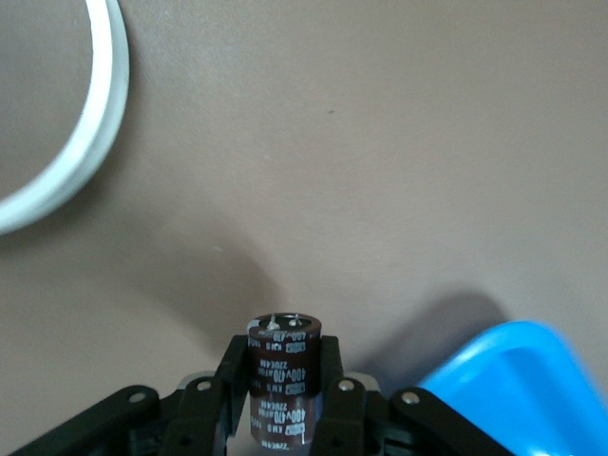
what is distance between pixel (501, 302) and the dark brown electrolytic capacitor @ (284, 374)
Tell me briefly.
roughly 5.9 inches

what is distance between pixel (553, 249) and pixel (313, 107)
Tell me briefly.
roughly 6.5 inches

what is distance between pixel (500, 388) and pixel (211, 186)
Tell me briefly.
roughly 8.1 inches

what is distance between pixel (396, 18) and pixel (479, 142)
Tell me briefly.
roughly 3.1 inches

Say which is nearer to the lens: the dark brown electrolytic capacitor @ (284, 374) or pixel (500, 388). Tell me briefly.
Should be the dark brown electrolytic capacitor @ (284, 374).

